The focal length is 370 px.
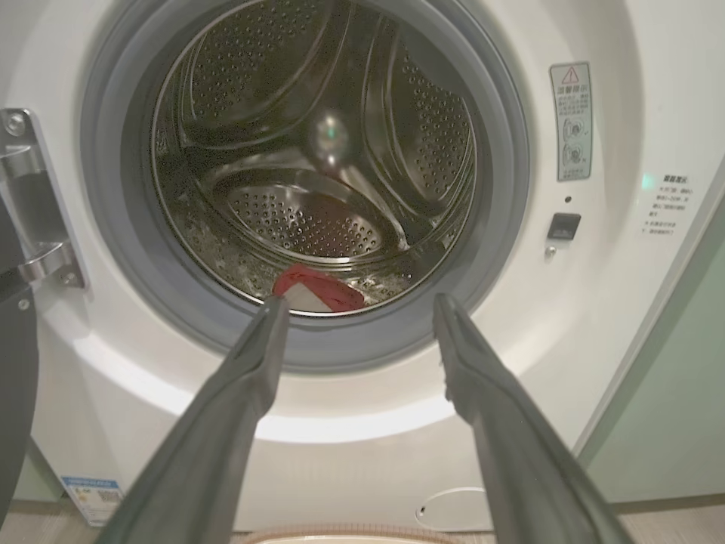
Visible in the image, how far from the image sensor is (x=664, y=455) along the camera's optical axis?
45.3 cm

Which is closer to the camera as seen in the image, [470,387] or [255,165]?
[470,387]

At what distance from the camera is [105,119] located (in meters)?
0.249

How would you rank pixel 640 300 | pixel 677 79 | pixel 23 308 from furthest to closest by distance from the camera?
pixel 640 300 → pixel 23 308 → pixel 677 79

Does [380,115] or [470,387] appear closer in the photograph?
[470,387]

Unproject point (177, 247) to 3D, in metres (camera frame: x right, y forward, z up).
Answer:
(-0.179, 0.364, 0.024)

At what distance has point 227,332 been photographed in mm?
352

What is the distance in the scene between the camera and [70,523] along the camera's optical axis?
1.771ft

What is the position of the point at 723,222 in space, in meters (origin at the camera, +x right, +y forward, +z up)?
(0.296, 0.287, 0.040)

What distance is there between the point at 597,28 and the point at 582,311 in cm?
21.7

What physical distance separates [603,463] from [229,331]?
47.1 cm

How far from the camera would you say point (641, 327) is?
1.122 feet

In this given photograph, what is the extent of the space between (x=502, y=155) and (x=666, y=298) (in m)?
0.215

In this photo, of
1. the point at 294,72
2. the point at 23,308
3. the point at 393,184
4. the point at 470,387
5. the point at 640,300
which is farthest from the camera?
the point at 393,184

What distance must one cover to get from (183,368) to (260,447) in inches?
4.76

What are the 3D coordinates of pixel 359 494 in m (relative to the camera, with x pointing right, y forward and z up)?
(-0.004, 0.463, -0.273)

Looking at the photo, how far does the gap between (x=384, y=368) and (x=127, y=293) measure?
0.246 metres

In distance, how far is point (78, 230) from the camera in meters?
0.292

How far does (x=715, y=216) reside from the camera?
283 millimetres

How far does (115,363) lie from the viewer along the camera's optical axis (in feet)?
1.165

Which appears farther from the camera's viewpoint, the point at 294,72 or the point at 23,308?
the point at 294,72

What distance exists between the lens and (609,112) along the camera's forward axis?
0.813 feet

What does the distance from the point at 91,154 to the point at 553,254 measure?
362mm
